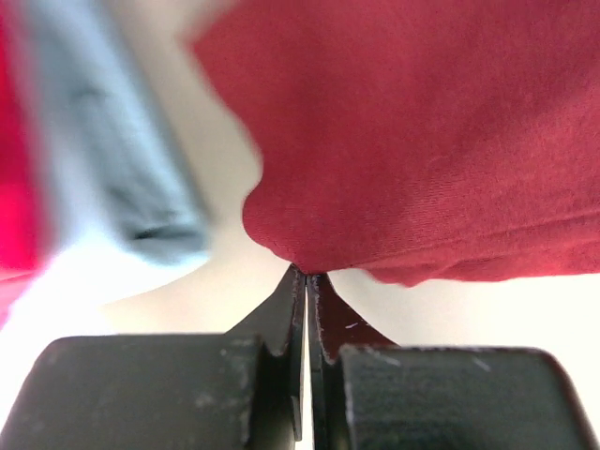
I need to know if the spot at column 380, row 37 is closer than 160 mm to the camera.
yep
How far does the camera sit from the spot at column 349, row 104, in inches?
about 5.6 in
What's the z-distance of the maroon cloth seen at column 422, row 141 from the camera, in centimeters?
about 13.5 cm
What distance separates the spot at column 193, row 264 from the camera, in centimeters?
about 18.2 cm
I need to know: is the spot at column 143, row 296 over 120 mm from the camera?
yep
